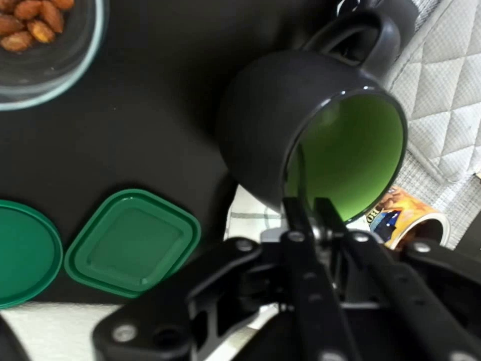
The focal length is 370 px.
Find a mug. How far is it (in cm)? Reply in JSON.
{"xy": [341, 159], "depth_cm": 24.9}
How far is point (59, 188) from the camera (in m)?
0.25
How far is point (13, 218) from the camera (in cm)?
24.7
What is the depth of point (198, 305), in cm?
9.6
